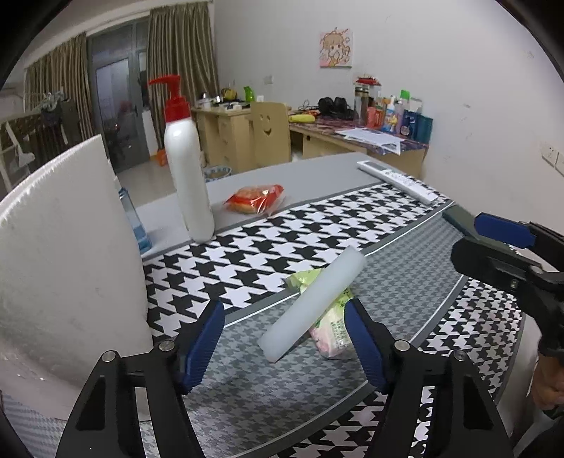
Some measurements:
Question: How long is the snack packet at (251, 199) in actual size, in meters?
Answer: 0.085 meters.

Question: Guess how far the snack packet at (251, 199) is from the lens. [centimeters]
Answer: 28.9 centimeters.

